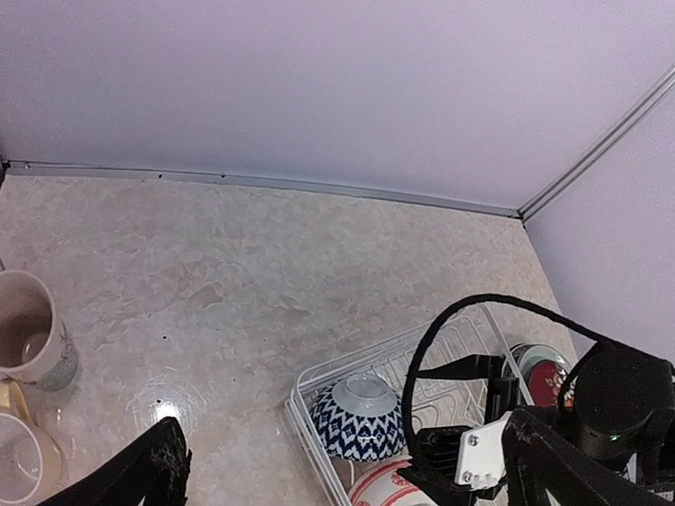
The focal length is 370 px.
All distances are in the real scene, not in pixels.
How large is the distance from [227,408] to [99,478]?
37.0cm

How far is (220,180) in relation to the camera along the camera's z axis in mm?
579

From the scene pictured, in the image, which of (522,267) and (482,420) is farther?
(522,267)

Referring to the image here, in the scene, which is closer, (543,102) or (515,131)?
(543,102)

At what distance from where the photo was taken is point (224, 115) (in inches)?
19.26

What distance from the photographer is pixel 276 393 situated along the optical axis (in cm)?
42.9

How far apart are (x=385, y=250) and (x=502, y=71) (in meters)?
0.36

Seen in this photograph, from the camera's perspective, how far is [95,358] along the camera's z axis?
1.161 feet

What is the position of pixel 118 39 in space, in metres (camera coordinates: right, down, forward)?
(-0.259, -0.253, 0.335)

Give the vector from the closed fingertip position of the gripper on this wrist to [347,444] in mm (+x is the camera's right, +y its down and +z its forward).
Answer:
(7, 134, 235)

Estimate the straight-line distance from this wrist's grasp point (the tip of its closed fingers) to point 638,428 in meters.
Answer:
0.20

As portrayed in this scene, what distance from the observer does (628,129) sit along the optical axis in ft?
2.17

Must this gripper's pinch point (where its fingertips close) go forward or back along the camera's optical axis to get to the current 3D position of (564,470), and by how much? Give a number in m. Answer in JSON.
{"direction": "back", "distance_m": 0.034}

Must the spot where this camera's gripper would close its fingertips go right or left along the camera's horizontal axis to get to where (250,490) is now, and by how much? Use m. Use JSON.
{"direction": "left", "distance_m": 0.100}

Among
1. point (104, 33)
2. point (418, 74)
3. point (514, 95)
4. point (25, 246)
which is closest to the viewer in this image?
point (104, 33)

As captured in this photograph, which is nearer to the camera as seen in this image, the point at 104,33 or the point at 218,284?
the point at 104,33

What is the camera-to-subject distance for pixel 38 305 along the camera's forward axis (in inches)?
11.14

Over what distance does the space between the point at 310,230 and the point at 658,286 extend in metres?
0.76

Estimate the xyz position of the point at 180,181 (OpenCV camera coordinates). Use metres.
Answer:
(-0.241, -0.110, 0.528)

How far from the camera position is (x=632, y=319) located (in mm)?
663

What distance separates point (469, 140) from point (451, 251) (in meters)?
0.22

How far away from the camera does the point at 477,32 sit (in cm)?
43.7

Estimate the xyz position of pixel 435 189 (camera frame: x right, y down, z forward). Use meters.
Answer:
(0.208, -0.139, 0.779)

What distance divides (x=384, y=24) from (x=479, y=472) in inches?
19.04

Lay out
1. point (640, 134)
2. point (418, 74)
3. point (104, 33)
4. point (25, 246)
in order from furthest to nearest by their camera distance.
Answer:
point (640, 134), point (418, 74), point (25, 246), point (104, 33)

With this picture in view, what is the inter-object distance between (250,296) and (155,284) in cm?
12.7

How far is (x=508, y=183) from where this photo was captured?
822 millimetres
